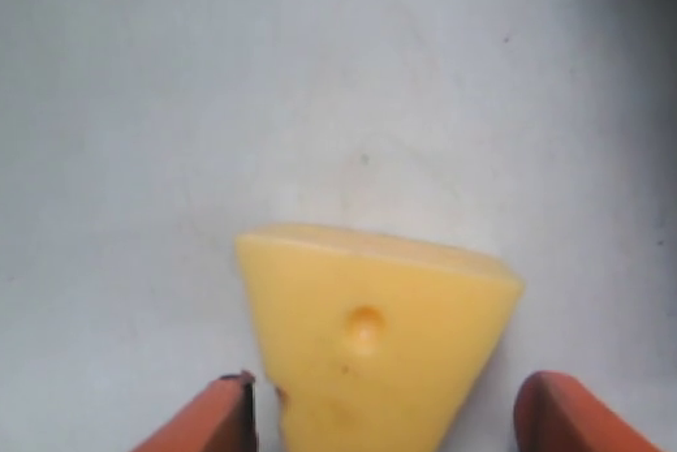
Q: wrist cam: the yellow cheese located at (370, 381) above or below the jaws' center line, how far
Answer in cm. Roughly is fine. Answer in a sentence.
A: The tool-frame vertical offset from the gripper line to the yellow cheese located at (370, 381) comes out to 1 cm up.
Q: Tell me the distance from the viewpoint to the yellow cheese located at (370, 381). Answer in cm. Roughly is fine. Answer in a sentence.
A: The yellow cheese located at (370, 381) appears at a camera distance of 11 cm.
